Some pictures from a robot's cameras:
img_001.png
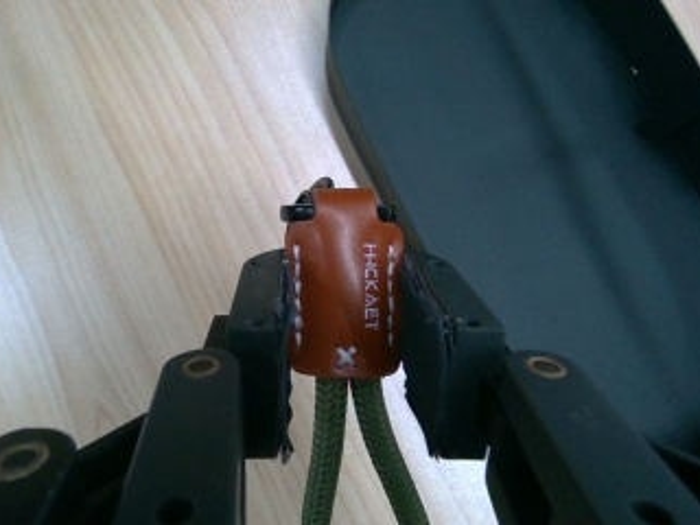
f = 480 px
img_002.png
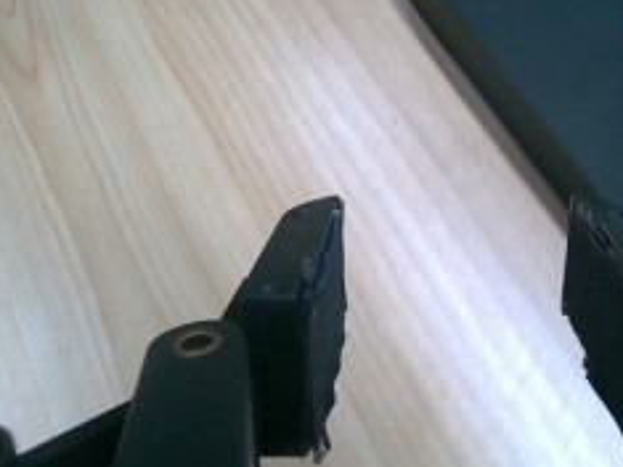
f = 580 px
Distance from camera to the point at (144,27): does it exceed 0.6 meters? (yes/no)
No
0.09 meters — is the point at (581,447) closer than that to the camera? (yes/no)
No
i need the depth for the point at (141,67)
~0.271 meters
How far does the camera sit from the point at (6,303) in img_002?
~0.242 meters
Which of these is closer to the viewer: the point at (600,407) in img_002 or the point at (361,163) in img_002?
The point at (600,407) in img_002
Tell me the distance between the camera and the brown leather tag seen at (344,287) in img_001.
~0.090 meters
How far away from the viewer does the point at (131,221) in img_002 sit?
~0.246 meters
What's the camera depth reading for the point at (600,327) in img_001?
~0.243 meters
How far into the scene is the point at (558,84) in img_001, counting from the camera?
~0.257 meters
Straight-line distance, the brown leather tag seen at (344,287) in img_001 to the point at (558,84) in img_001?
~0.222 meters
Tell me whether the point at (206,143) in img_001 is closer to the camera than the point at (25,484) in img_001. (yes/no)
No
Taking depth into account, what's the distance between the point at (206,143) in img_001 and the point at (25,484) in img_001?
~0.207 meters
